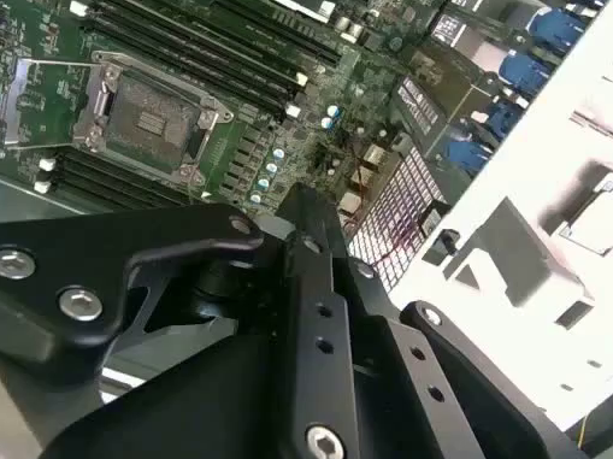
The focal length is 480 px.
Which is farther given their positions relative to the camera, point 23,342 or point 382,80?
point 382,80

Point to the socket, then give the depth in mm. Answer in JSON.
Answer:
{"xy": [147, 118], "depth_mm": 336}

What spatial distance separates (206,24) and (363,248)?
0.18m

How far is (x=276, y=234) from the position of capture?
0.13 meters

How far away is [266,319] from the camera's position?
105mm

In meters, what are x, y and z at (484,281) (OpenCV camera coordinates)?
(0.160, 0.047, 0.439)

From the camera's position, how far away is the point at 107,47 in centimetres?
31.3

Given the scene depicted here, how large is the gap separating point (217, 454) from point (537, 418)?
66 mm

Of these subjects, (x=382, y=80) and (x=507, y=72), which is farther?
(x=382, y=80)

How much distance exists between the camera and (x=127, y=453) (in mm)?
56

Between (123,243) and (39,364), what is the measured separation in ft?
0.09

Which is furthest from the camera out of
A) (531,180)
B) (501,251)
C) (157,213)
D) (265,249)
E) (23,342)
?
(531,180)

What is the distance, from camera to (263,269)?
11.5cm

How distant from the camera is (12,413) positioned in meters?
0.06

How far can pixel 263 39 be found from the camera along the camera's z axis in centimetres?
31.3

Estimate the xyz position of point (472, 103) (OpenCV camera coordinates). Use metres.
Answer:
(0.077, -0.059, 0.227)

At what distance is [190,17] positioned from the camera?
304 mm

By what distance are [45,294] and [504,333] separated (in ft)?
1.57
